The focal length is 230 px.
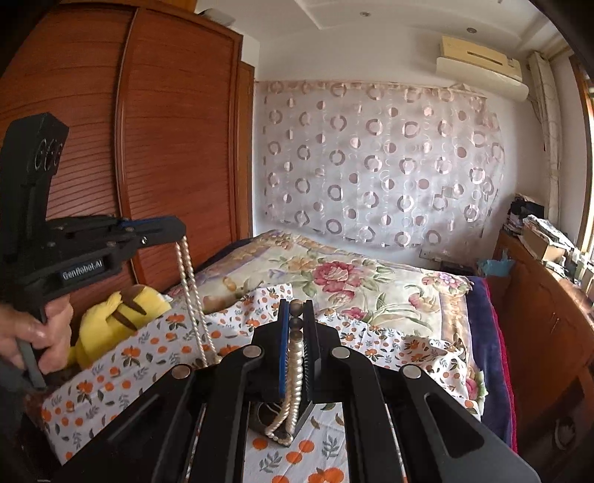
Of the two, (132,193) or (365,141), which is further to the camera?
(365,141)

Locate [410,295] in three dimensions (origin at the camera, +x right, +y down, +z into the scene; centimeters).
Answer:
(55.4, 21.8, 99.1)

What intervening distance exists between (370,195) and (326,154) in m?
0.537

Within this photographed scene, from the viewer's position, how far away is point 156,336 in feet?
1.294

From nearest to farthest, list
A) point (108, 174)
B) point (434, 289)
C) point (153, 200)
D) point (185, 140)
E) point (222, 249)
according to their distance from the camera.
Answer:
point (108, 174)
point (153, 200)
point (185, 140)
point (434, 289)
point (222, 249)

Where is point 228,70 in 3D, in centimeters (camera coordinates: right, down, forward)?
(-39.0, -103.7, 97.0)

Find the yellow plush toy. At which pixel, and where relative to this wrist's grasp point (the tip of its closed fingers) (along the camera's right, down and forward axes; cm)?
(115, 316), offset (-54.6, 16.2, 38.2)

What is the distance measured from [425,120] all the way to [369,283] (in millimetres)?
1456

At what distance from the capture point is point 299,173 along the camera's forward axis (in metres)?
2.103

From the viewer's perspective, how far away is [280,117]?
195.3 cm

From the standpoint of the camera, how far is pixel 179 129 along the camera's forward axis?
0.857 m

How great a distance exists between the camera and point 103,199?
64.0 cm

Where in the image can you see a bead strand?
[293, 375]

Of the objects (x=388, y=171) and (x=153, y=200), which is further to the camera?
(x=388, y=171)

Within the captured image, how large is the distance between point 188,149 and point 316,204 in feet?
4.596

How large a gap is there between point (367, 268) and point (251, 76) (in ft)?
7.054

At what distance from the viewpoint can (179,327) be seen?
0.432 m

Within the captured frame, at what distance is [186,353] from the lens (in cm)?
36.9

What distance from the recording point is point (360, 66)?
4.872ft
